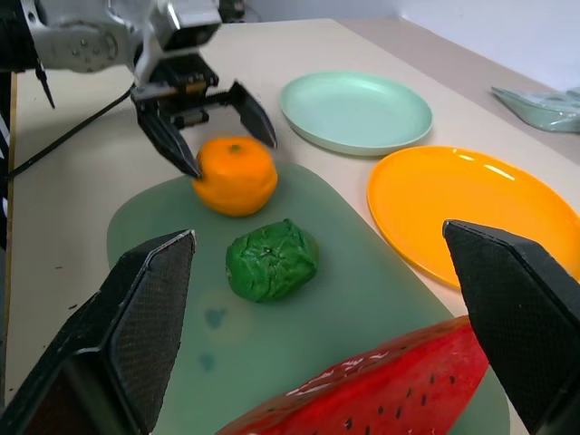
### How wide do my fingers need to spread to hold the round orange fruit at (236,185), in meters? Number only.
0.064

